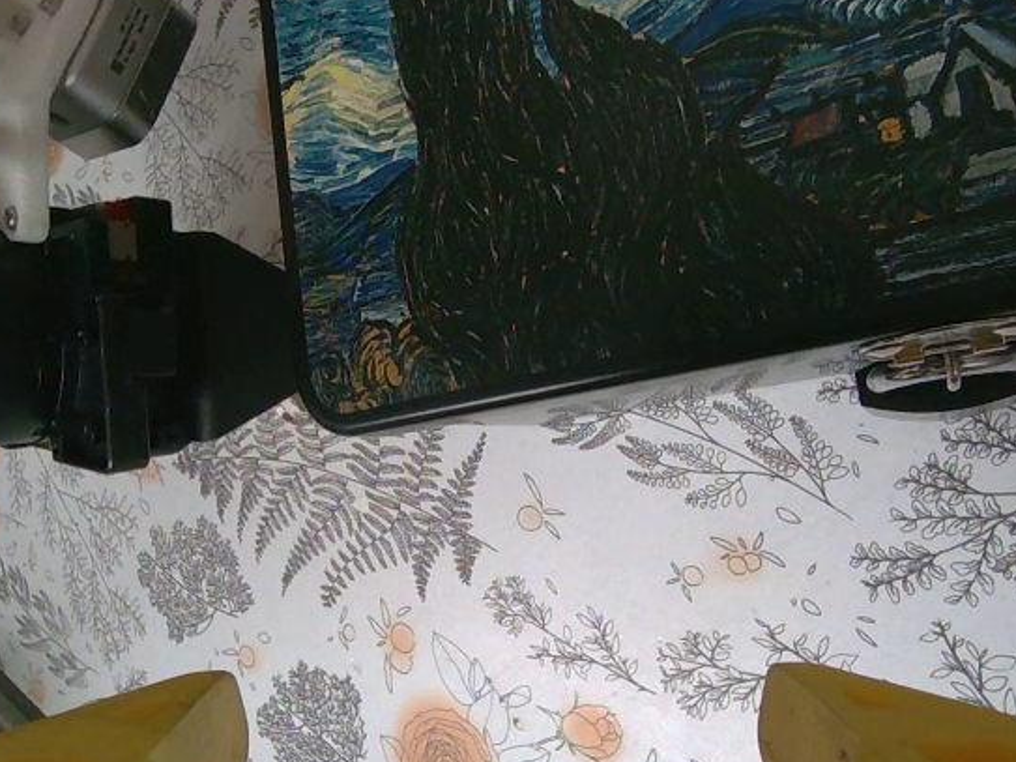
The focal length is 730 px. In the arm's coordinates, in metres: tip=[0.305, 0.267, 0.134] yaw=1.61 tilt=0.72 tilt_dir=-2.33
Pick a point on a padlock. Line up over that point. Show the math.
Padlock: pixel (949, 364)
Going straight down, the gripper lands at: (733, 573)
Offset right in the picture ≈ 0.052 m
Offset up in the picture ≈ 0.046 m
Picture right, in the arm's axes = (cos(yaw), sin(yaw)) = (cos(1.61), sin(1.61)) = (-0.039, 0.999)
Picture up, in the arm's axes = (-sin(yaw), cos(yaw)) = (-0.999, -0.039)
Move = offset right × picture right + offset up × picture up = 0.052 × (-0.039, 0.999) + 0.046 × (-0.999, -0.039) = (-0.048, 0.050) m
Target = tip + move = (0.305, 0.267) + (-0.048, 0.050) = (0.257, 0.317) m
Distance to move = √((-0.048)² + 0.050²) = 0.069 m
Lined up to begin with (within 0.02 m)? 0.069 ≥ 0.02, so no
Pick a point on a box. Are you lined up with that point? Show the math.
Box: pixel (599, 160)
Going straight down, the gripper lands at: (733, 573)
Offset right in the picture ≈ 0.002 m
Offset up in the picture ≈ 0.082 m
Picture right, in the arm's axes = (cos(yaw), sin(yaw)) = (cos(1.61), sin(1.61)) = (-0.039, 0.999)
Picture up, in the arm's axes = (-sin(yaw), cos(yaw)) = (-0.999, -0.039)
Move = offset right × picture right + offset up × picture up = 0.002 × (-0.039, 0.999) + 0.082 × (-0.999, -0.039) = (-0.082, -0.001) m
Target = tip + move = (0.305, 0.267) + (-0.082, -0.001) = (0.223, 0.266) m
Distance to move = √((-0.082)² + (-0.001)²) = 0.082 m
Lined up (within 0.02 m)? 0.082 ≥ 0.02, so no
